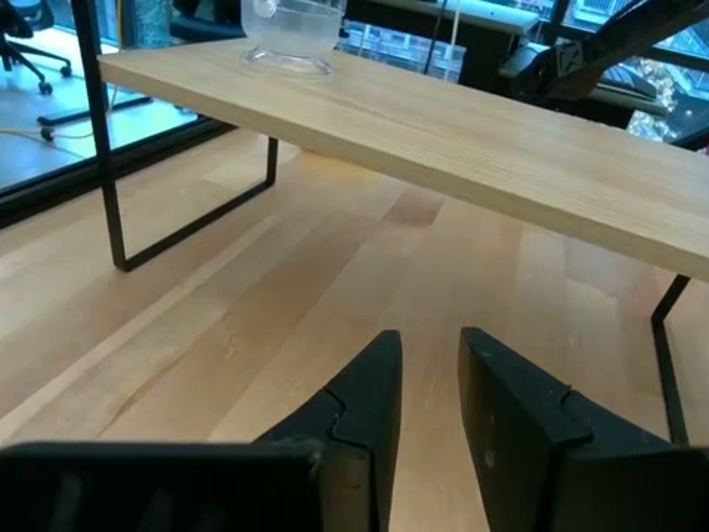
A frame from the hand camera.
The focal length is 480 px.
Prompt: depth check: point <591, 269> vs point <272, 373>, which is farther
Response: point <591, 269>

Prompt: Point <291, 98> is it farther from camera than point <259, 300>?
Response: no

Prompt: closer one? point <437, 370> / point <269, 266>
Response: point <437, 370>

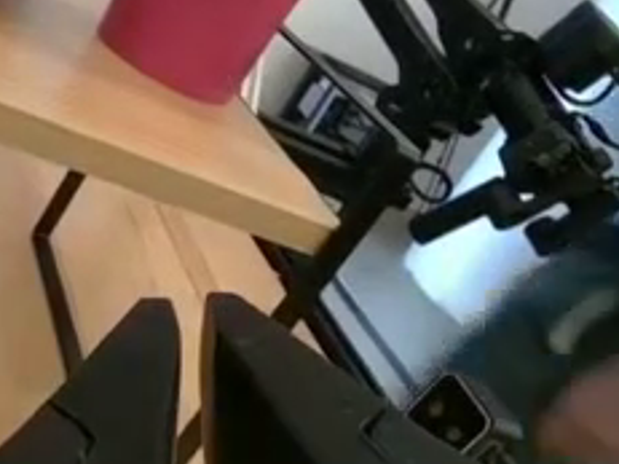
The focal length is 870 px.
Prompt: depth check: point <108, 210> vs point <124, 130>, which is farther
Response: point <108, 210>

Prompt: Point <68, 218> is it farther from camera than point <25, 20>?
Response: yes

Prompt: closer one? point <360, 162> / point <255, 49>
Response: point <255, 49>

